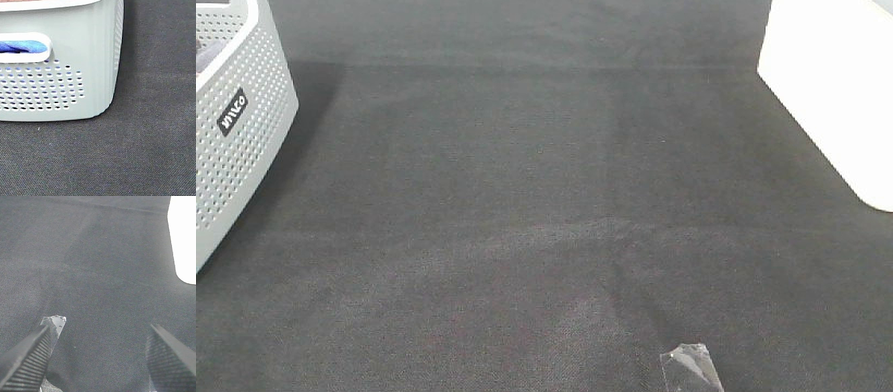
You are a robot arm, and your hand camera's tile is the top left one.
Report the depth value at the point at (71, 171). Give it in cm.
38.7 centimetres
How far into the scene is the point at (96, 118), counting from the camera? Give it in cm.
43.1 centimetres
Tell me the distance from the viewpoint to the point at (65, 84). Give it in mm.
363 millimetres
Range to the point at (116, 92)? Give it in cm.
45.7 centimetres
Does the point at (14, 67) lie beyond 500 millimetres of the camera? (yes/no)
no
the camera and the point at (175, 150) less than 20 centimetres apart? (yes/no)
no
